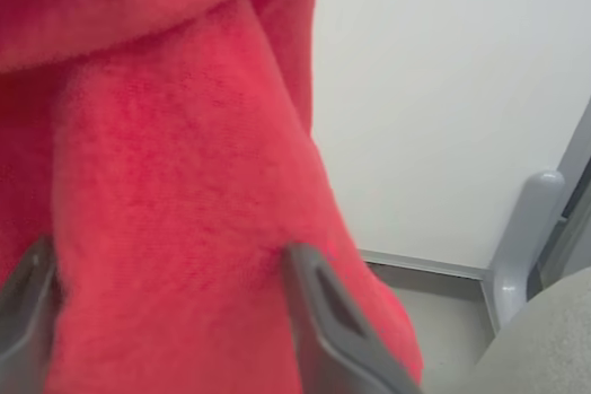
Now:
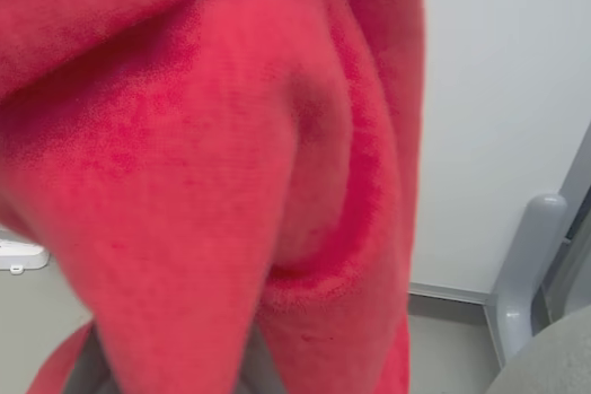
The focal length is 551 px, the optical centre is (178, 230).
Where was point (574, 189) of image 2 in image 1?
[572, 166]
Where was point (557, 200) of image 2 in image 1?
[555, 176]
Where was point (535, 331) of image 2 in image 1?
[529, 298]
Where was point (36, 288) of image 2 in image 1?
hidden
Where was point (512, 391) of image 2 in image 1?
[509, 349]
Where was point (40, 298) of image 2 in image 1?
hidden
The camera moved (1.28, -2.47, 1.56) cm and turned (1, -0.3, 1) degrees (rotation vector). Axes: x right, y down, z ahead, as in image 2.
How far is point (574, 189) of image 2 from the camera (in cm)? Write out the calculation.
Match in image 1: (572, 166)
Lens distortion: too large to triangulate
Estimated depth ≈ 60.7 cm
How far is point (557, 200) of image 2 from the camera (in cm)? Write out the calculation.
Match in image 1: (555, 176)
Lens distortion: too large to triangulate
Estimated depth ≈ 61.5 cm
